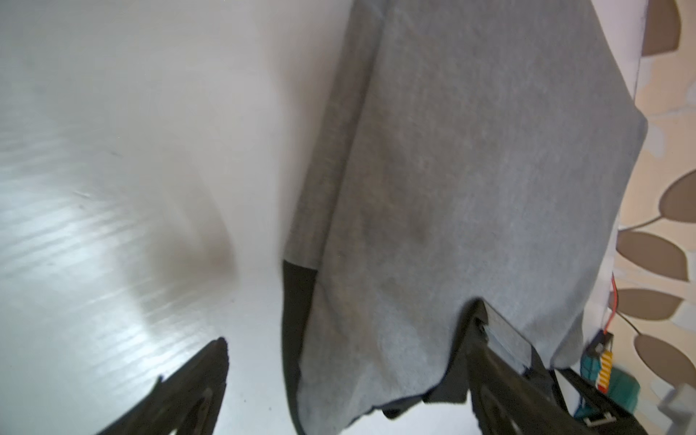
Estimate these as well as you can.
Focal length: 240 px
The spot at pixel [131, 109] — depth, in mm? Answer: About 91 millimeters
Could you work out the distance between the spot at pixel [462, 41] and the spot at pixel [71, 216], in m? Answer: About 0.178 meters
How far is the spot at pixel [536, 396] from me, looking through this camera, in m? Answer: About 0.066 meters
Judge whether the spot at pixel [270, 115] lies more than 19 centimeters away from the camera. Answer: Nope
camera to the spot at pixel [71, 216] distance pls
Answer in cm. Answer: About 8.8 centimeters
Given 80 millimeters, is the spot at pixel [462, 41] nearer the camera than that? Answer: Nope
